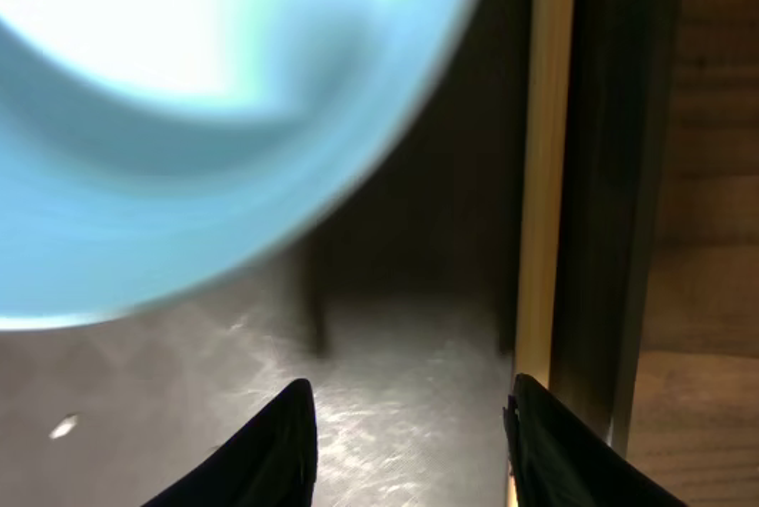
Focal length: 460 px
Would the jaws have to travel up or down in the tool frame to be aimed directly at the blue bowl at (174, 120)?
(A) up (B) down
(A) up
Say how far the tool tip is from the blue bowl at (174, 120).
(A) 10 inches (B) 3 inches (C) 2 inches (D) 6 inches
(B) 3 inches
